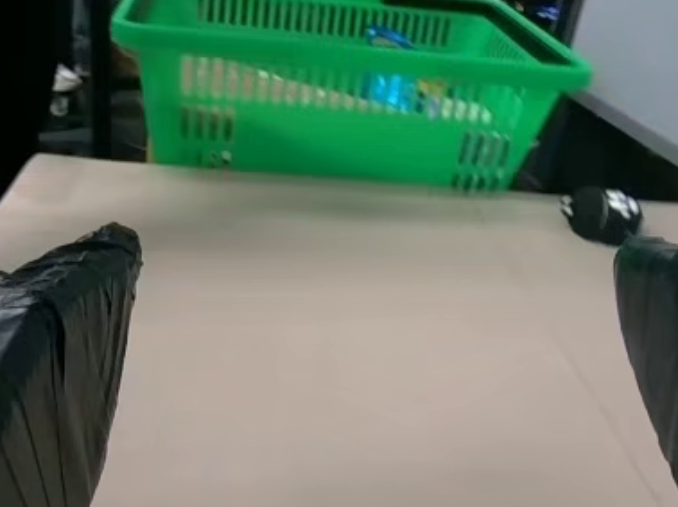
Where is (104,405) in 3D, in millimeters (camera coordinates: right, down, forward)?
(-29, 19, 88)

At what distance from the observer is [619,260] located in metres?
0.11

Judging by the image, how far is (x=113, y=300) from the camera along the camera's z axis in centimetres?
9.0

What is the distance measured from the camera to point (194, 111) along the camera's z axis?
59.0 cm

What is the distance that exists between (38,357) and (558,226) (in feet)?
1.91

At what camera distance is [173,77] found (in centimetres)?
56.4

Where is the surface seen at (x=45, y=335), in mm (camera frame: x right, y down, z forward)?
(-29, 8, 69)

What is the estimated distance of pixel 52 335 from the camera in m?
0.07

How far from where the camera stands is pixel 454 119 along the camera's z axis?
2.027ft

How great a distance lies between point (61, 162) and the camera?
1.914 feet

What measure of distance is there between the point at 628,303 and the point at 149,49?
1.650 feet

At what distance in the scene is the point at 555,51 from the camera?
64.5 centimetres

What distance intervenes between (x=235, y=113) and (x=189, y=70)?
55 mm

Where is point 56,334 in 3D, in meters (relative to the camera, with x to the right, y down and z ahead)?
(-0.029, 0.008, 0.071)

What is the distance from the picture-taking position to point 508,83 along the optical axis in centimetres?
59.5

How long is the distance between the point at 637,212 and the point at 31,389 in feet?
1.91
